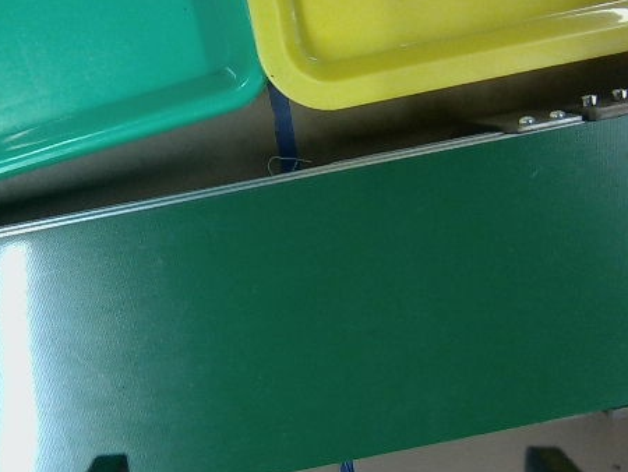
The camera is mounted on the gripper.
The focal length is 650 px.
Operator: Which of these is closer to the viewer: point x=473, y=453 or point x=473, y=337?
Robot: Point x=473, y=337.
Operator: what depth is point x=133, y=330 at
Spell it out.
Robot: Thirty centimetres.
